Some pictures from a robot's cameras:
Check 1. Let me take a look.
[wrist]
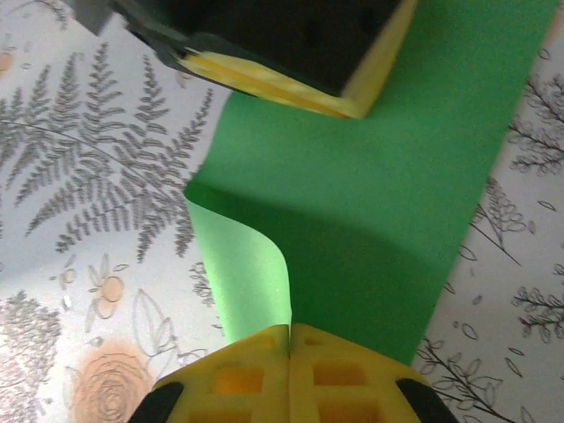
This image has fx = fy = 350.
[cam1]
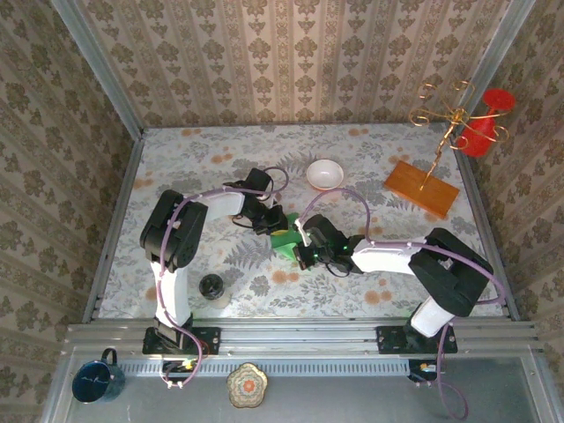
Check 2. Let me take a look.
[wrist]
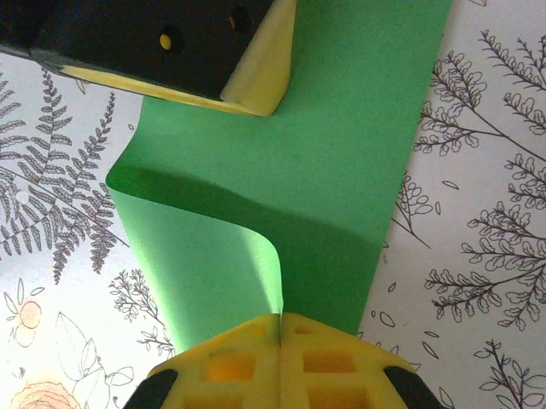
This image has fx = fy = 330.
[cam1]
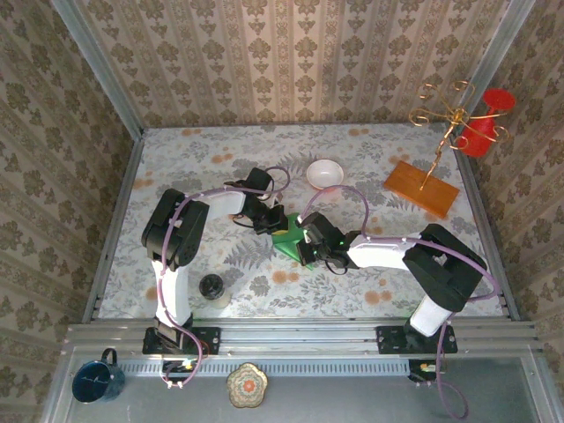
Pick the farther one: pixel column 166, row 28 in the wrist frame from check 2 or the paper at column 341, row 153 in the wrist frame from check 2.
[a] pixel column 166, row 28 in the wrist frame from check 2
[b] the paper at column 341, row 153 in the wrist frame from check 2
[b]
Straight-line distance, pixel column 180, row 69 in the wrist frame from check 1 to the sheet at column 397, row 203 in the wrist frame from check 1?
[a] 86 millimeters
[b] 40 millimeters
[a]
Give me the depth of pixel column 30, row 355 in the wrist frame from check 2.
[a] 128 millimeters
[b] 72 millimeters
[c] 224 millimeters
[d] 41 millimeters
[a]
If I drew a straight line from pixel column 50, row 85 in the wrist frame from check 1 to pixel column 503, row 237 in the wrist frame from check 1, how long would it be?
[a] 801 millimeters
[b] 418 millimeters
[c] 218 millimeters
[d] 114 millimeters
[c]
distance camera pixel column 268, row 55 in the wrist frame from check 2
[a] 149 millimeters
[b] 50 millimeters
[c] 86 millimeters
[c]
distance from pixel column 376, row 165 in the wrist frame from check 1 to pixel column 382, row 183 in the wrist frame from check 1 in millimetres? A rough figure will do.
7 millimeters
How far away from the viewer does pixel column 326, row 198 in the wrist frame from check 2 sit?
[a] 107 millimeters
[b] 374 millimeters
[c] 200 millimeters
[a]
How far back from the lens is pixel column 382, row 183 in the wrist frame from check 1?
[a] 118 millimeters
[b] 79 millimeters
[a]
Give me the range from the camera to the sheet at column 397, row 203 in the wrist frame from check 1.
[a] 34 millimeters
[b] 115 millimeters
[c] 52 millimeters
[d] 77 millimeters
[b]
